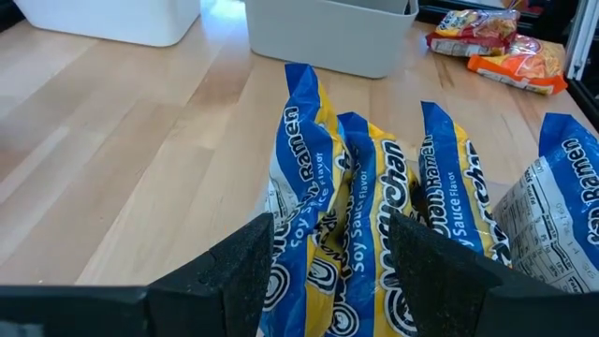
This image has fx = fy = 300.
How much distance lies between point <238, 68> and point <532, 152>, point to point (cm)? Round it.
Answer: 34 centimeters
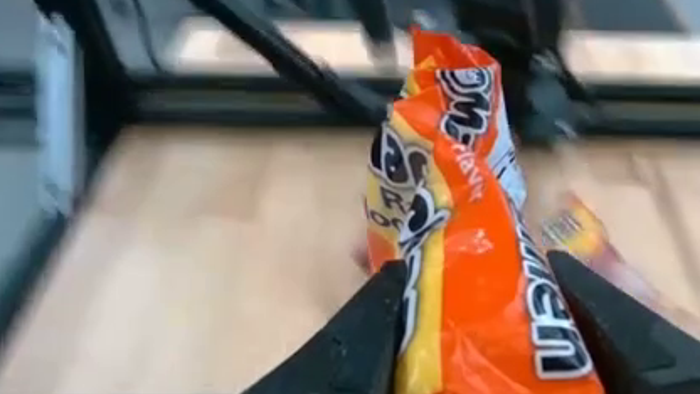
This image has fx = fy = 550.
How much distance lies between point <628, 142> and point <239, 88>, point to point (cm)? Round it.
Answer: 36 centimeters
